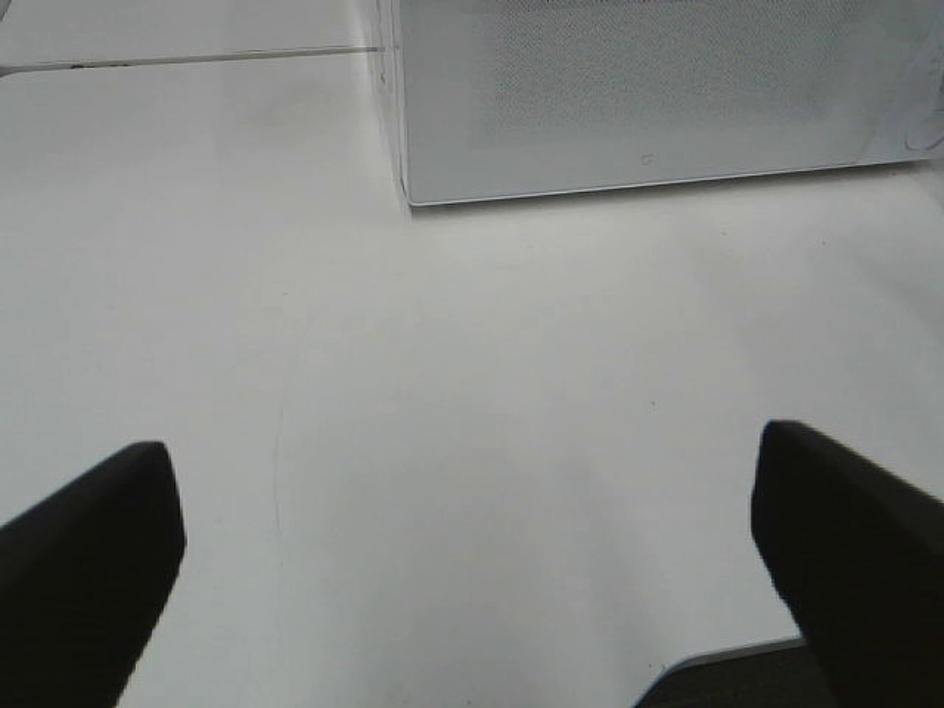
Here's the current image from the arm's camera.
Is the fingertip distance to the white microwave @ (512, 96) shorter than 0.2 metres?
No
